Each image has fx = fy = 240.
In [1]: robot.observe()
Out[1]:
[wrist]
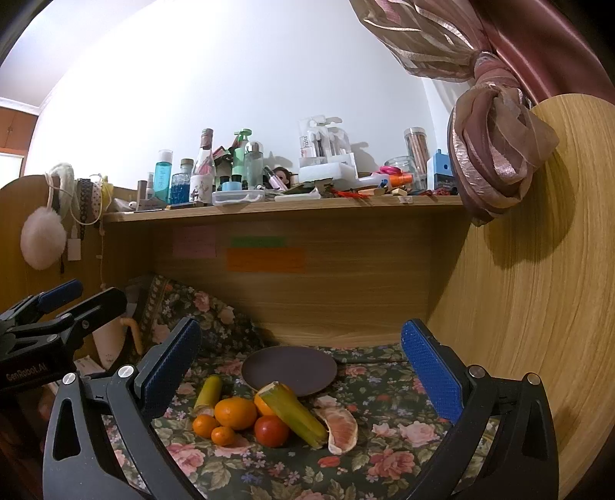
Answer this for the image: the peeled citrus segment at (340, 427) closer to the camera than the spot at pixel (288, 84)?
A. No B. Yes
B
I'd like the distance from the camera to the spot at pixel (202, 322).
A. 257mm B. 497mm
B
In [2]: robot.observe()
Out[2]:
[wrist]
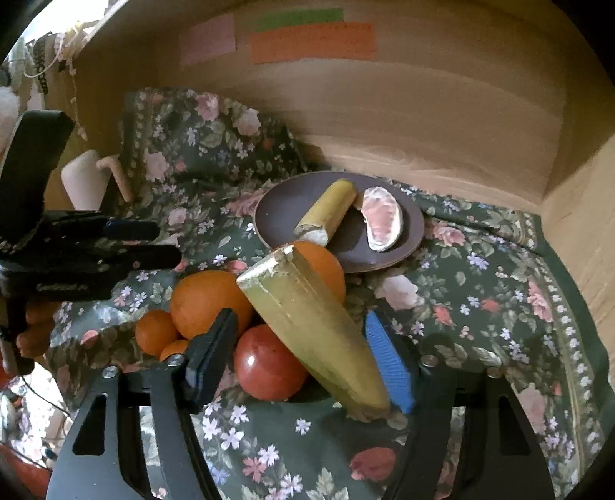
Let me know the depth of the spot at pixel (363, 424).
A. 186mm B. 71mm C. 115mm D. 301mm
C
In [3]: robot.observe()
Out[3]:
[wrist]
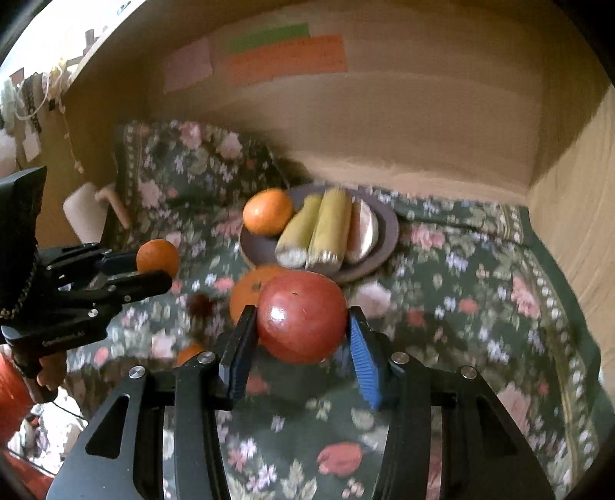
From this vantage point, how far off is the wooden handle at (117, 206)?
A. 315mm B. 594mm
A
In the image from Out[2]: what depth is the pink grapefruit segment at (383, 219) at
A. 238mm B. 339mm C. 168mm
A
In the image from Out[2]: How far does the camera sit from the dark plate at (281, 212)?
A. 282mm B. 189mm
A
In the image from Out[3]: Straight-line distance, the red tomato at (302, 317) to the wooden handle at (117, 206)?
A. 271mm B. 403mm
B
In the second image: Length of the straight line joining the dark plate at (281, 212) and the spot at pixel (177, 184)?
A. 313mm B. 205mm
B
